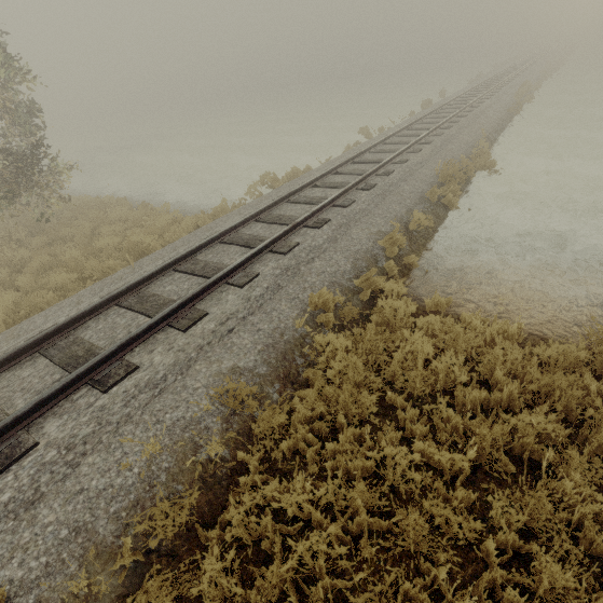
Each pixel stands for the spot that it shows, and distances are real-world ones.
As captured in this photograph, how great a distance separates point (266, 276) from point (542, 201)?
8.93 metres

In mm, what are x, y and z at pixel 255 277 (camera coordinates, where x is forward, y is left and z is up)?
(6733, 887, 452)

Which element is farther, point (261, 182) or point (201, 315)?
point (261, 182)

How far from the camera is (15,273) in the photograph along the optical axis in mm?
10006

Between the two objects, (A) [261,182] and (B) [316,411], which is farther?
(A) [261,182]

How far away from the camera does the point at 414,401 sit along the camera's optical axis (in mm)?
4672

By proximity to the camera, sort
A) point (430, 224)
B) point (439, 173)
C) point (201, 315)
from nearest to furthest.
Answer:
point (201, 315)
point (430, 224)
point (439, 173)

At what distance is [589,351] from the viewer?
4.69 metres

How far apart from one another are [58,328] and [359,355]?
5012mm

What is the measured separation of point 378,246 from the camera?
768cm

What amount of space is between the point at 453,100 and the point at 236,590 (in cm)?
2619

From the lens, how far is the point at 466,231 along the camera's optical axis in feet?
29.5

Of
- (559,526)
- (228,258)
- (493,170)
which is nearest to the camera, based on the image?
(559,526)

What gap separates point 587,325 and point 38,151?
14.4 m

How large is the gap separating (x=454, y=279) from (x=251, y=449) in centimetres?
524

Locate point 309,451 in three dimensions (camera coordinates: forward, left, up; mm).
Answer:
(4037, -95, -1784)

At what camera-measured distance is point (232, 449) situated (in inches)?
165

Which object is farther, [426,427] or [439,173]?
[439,173]

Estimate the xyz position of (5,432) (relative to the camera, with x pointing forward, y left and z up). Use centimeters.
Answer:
(423, 358, -159)

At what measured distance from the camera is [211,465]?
4.03 m

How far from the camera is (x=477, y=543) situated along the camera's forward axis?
3218 millimetres
